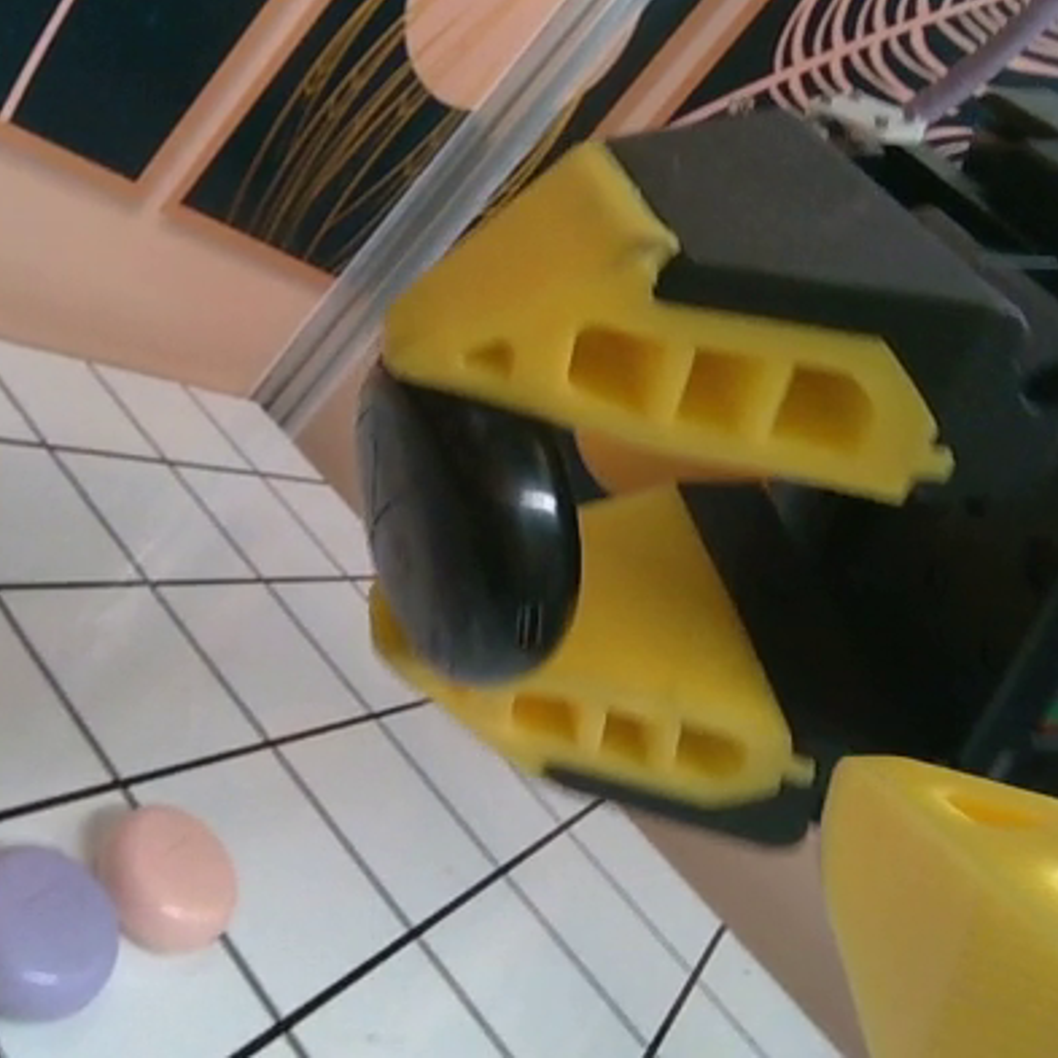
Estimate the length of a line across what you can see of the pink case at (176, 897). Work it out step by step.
Real size ≈ 4.6 cm
Opposite edges: (139, 812), (199, 948)
Apparent size = √((199 − 139)² + (948 − 812)²) = 149 px
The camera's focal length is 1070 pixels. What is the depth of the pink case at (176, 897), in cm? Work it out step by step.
Distance = focal length × real size / apparent size = 1070 × 4.6 / 149 = 33.0 cm
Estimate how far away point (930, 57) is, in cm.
73.3
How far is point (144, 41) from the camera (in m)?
0.595
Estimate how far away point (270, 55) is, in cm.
66.5
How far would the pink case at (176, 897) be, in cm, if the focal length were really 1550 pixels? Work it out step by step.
Distance = focal length × real size / apparent size = 1550 × 4.6 / 149 = 47.9 cm
